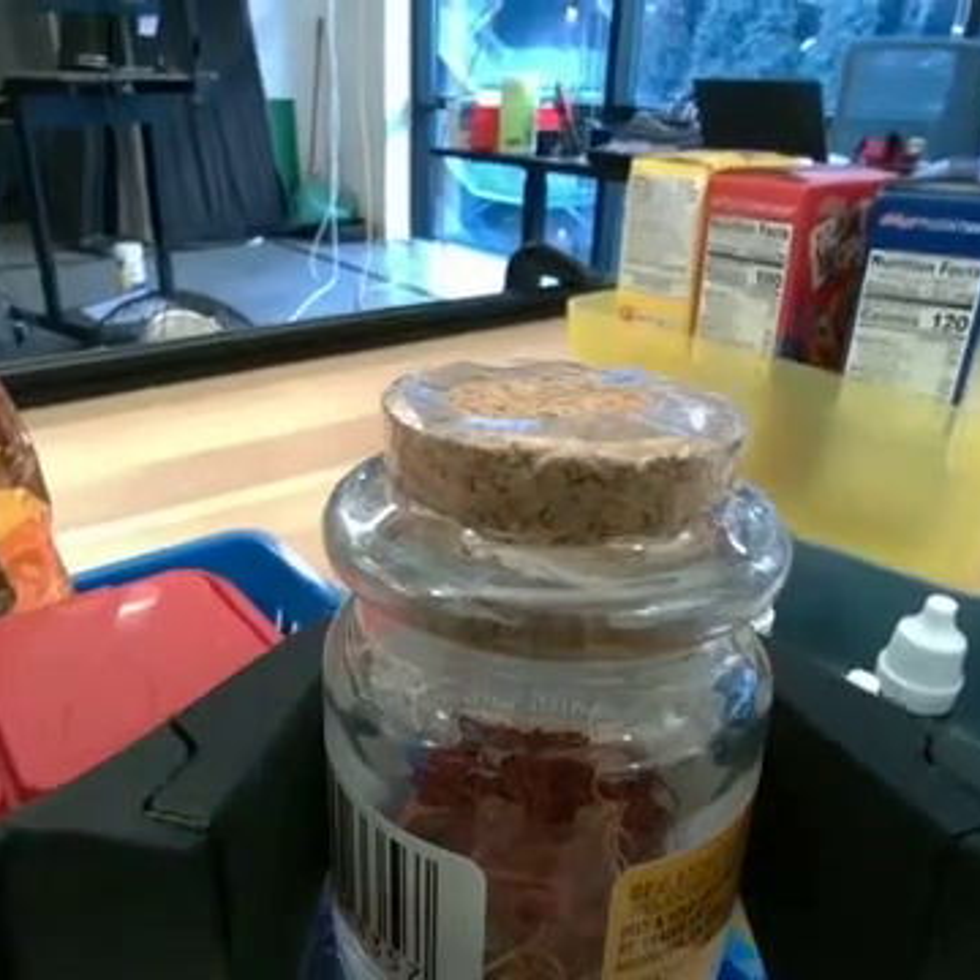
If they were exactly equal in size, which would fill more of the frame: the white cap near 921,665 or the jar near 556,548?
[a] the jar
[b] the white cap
a
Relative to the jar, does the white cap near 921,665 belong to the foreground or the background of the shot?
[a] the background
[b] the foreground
a
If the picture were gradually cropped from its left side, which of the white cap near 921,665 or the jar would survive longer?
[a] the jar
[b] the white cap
b
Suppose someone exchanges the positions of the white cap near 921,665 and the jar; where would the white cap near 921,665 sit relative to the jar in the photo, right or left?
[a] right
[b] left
b
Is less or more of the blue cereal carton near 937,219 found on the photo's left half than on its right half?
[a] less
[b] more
a
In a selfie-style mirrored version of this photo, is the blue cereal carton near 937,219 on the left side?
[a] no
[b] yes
b
